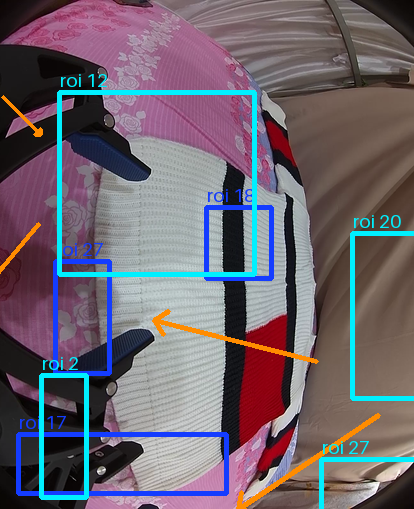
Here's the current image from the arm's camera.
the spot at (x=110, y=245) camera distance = 14cm
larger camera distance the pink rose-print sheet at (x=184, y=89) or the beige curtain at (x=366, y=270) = the beige curtain
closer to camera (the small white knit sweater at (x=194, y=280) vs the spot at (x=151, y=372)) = the spot at (x=151, y=372)
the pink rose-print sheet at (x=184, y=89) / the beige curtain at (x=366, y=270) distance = 58cm
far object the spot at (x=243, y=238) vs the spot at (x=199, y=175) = the spot at (x=243, y=238)
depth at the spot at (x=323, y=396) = 38cm
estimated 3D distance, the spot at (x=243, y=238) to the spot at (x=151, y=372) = 19cm
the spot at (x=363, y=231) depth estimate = 42cm
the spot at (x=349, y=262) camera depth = 44cm
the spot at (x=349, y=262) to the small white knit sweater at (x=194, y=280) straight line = 49cm
